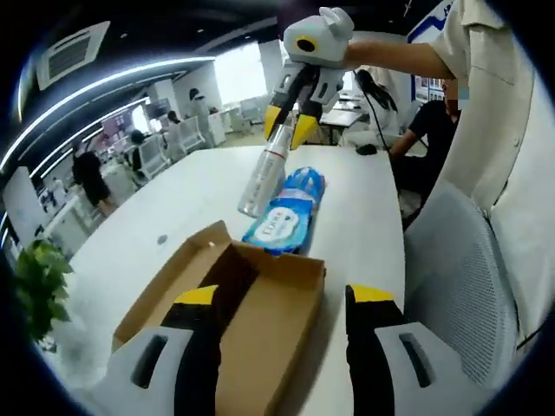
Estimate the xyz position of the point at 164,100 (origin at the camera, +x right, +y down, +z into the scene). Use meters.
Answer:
(-2.429, -2.138, 2.657)

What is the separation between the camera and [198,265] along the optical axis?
13.42 inches

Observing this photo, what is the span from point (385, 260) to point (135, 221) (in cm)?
81.9

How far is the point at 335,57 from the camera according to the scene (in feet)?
0.526

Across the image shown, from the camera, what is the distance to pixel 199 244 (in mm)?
367

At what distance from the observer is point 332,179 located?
1.855ft

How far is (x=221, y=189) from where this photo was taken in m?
0.617

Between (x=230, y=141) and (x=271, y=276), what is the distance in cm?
429.5

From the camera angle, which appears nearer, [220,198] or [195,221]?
[195,221]

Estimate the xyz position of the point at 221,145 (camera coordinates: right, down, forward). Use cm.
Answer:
(-146.1, -143.0, 393.2)

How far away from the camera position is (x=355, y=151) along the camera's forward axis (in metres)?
0.721

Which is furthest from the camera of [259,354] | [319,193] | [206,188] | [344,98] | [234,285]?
[344,98]

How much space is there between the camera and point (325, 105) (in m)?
0.200

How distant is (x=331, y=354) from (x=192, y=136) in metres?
3.430

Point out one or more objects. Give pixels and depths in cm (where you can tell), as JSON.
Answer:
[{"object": "white counter", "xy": [165, 208], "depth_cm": 58.3}, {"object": "open cardboard shoe box", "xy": [251, 321], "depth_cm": 25.2}, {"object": "clear bottle", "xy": [260, 178]}, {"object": "grey mesh chair", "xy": [455, 269]}]

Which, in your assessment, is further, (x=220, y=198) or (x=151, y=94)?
(x=151, y=94)

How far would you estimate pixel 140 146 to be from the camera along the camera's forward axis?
1.755 m

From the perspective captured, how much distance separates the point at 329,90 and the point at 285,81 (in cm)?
6.3
